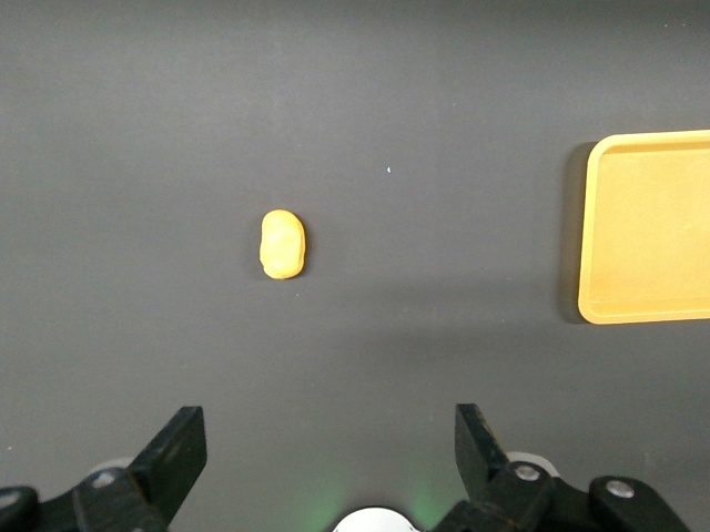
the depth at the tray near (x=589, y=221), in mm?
The camera is 585 millimeters from the tray near (x=589, y=221).
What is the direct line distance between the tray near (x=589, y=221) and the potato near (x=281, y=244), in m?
Somewhere around 0.419 meters.
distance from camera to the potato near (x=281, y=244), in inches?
Around 22.1 inches.
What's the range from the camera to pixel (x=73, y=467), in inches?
It's about 27.1 inches away.
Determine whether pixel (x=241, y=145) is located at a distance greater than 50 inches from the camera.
No.
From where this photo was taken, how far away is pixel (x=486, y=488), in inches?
Somewhere near 4.2 inches.
